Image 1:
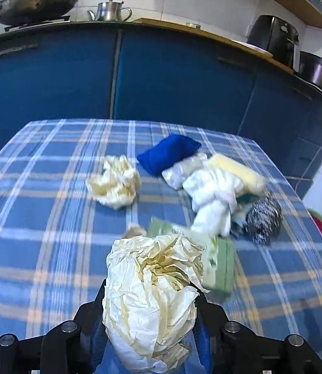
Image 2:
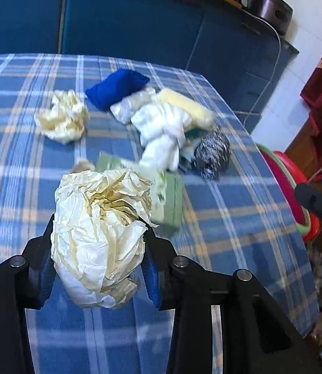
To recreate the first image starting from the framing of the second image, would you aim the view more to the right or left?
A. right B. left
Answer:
B.
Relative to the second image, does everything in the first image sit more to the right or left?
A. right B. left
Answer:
A.
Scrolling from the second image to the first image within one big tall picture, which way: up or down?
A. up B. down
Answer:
A.
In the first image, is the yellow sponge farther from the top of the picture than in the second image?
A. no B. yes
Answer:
B.
